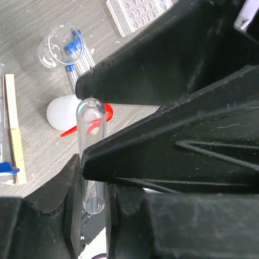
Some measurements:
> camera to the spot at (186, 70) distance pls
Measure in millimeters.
137 millimeters
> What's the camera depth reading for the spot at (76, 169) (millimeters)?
112 millimeters
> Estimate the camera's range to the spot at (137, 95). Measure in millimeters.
139 millimeters
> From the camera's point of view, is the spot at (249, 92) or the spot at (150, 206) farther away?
the spot at (249, 92)
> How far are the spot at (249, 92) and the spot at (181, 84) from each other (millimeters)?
70 millimeters
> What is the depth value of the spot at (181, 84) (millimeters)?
142 millimeters
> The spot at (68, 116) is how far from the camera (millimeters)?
326 millimeters
